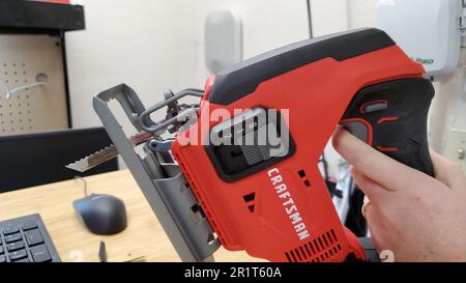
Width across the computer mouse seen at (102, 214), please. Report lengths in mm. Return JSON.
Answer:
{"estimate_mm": 59}
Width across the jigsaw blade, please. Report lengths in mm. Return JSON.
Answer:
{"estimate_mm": 9}
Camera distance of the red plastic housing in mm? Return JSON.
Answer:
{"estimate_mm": 389}
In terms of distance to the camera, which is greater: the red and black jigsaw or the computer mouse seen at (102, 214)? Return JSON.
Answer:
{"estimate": "computer mouse"}
